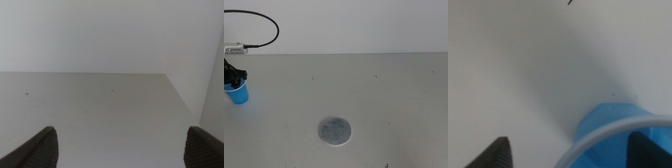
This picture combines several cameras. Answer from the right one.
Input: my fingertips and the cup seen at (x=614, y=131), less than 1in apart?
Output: no
